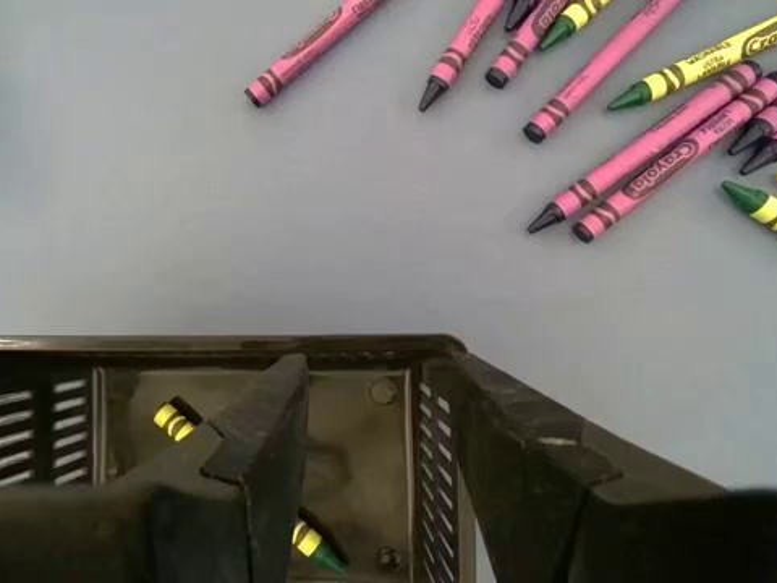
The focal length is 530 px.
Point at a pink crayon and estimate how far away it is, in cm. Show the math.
Pixel: (740, 78)
Edges: (529, 232), (758, 64)
Size in pixels = sqrt((758 - 529)^2 + (232 - 64)^2) = 284 px
Physical size: about 9.2 cm
Distance from the camera = focal length * physical size / size in pixels = 530 * 9.2 / 284 = 17.2 cm
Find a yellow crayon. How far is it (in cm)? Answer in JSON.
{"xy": [761, 38], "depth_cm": 17.6}
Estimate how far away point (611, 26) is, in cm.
18.9
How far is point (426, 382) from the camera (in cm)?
18.0
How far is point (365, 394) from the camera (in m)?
0.197
